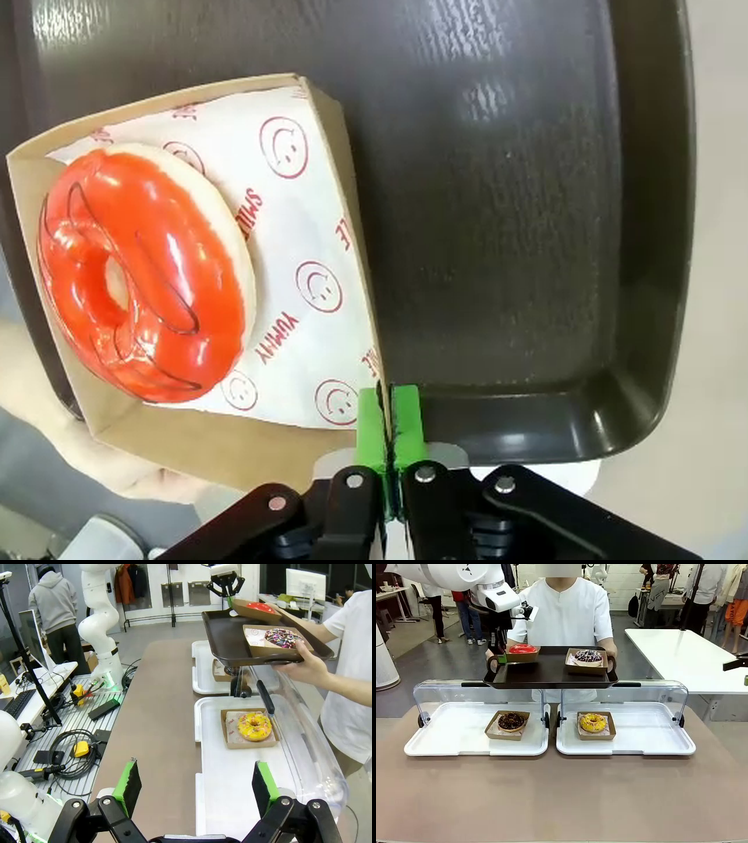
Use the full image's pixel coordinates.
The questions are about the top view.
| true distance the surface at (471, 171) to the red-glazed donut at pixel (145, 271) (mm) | 137 |
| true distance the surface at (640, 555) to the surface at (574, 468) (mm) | 446 |
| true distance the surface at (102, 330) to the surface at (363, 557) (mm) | 115 |
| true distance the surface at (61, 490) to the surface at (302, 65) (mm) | 3183 |
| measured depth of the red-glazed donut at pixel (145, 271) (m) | 0.131 |
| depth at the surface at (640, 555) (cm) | 7.4 |
